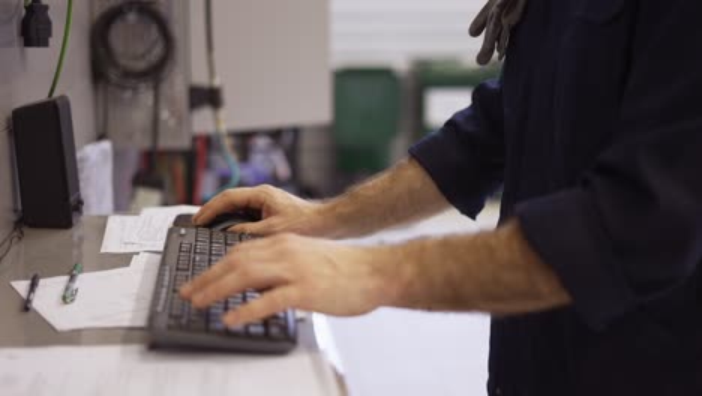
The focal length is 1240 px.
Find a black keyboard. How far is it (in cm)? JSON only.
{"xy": [209, 321], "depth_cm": 115.8}
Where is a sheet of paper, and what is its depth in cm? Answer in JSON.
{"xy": [99, 297], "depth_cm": 130.8}
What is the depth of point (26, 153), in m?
1.610
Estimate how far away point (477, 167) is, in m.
1.572
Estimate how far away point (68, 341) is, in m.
1.206
